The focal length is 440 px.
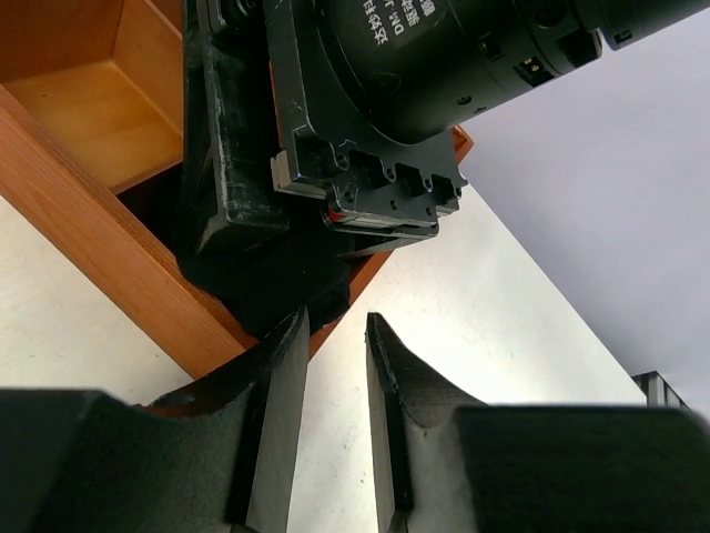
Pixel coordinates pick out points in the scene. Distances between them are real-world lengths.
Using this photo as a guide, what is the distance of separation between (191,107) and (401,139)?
0.211 ft

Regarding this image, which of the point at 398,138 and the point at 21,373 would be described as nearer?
the point at 398,138

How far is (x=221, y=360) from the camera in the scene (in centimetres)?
15.6

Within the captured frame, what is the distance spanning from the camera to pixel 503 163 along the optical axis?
1.368 feet

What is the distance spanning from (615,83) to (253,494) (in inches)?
15.79

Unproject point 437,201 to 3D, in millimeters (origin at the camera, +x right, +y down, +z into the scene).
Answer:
(29, -23, 148)

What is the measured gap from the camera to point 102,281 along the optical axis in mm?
167

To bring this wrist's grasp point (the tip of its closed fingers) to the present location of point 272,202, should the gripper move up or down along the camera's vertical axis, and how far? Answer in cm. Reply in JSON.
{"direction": "up", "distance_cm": 3.5}

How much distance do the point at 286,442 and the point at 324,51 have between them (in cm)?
9.9

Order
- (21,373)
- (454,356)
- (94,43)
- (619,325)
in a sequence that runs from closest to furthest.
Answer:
(21,373)
(94,43)
(454,356)
(619,325)

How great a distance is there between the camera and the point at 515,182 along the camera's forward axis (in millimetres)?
420

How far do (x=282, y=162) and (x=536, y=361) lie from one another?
296 mm

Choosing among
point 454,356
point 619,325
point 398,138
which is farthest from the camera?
point 619,325

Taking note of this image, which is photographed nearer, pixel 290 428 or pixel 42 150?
pixel 290 428

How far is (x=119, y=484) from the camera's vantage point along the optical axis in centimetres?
3.9

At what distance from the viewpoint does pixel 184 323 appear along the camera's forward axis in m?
0.154

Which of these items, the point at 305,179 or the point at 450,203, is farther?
the point at 450,203

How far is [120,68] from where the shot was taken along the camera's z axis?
223 millimetres

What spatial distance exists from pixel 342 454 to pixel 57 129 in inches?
7.68

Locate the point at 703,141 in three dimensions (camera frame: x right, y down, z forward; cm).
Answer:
(27.6, -10.1, 33.8)

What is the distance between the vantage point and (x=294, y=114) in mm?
103

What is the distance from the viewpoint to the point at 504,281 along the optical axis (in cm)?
36.0

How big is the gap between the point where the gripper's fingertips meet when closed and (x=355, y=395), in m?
0.086

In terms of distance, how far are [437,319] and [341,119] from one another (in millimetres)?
200

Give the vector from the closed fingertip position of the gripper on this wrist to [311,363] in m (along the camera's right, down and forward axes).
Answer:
(-0.015, 0.029, 0.065)

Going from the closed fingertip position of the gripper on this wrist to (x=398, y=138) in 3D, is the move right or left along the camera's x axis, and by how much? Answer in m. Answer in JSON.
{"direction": "right", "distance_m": 0.019}

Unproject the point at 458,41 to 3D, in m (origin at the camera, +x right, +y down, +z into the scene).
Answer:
(0.024, -0.051, 0.096)
